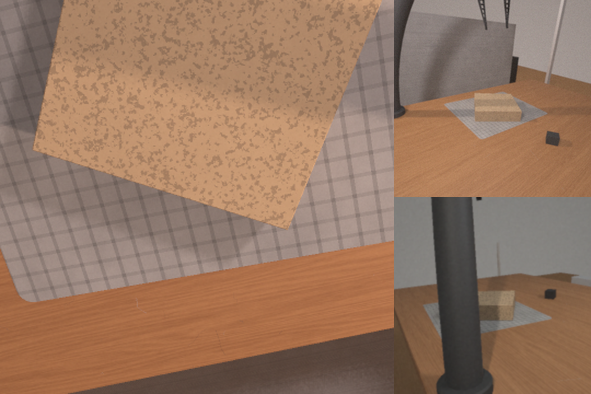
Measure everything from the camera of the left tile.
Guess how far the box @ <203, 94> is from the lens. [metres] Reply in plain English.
Seen from the camera, the box @ <203, 94> lies at a depth of 0.405 metres.
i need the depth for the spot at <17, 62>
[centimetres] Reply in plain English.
The distance from the camera to the spot at <17, 62> is 45.4 centimetres.
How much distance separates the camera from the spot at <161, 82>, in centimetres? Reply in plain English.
The distance between the lens and the spot at <161, 82> is 40.4 centimetres.
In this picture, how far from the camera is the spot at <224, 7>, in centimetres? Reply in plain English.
Relative to the camera, the spot at <224, 7> sits at a depth of 38.4 centimetres.
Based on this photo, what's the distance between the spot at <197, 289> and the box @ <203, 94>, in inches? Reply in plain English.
The Euclidean distance from the spot at <197, 289> to the box @ <203, 94> measures 7.2 inches.
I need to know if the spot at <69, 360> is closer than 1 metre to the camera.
Yes
